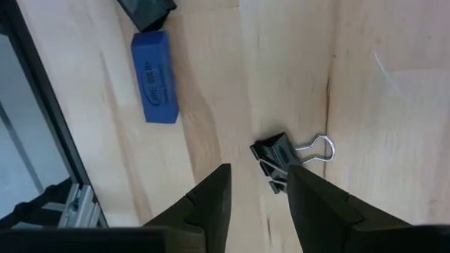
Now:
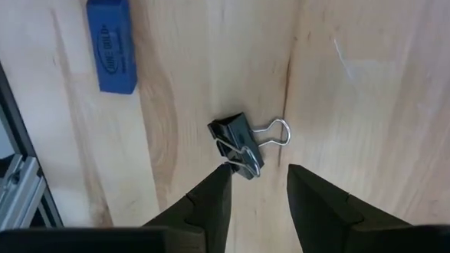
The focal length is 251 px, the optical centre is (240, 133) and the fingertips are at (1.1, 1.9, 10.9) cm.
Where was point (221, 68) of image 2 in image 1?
[260, 91]
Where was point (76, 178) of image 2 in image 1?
[126, 203]
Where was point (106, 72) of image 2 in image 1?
[151, 104]
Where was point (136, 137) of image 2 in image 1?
[181, 162]
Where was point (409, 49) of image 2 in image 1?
out of view
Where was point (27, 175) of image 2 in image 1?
[85, 202]
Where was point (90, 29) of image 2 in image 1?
[134, 67]
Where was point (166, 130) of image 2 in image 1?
[209, 154]
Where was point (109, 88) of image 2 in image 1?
[154, 119]
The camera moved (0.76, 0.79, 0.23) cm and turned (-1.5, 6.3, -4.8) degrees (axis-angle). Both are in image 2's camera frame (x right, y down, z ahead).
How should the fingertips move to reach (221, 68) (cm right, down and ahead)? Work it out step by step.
Match in image 1: (260, 91)
Lens distortion: small
Corrected for the turn = (260, 91) rotated by (1.5, -6.3, 4.8) degrees = (236, 85)
Disparity in y = 85 − 68 = 17 px
Pixels from centre = 85 − 133 = -48 px
Depth = (focal length × move down − pixels from centre × move ahead) / disparity = (251 × 0.79 − (-48) × 0.23) / 17 = (198.29 − (-11.04)) / 17 = 209.33 / 17 = 12.3 cm
Right of the camera = (x − centre x) × depth / focal length = (221 − 240) × 12.3 / 251 = -0.9 cm
Down from the camera = (y − centre y) × depth / focal length = (68 − 133) × 12.3 / 251 = -3.2 cm
From the fingertips = (right, down, depth) − fingertips = (-0.9, -3.2, 12.3) − (1.1, 1.9, 10.9) = (-2.0, -5.1, 1.4) cm
If I closed now, would that point be between the fingertips? no
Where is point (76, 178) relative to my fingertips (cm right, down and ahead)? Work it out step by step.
Match in image 1: (126, 203)
Lens distortion: small, but the shift is too small to rely on once the turn is undone
Estimated depth ≈ 18.5 cm
Right of the camera ≈ -12.3 cm
Down from the camera ≈ 3.3 cm
From the fingertips = (right, down, depth) − fingertips = (-12.3, 3.3, 18.5) − (1.1, 1.9, 10.9) = (-13.4, 1.4, 7.6) cm
If I closed now, would that point be between the fingertips? no
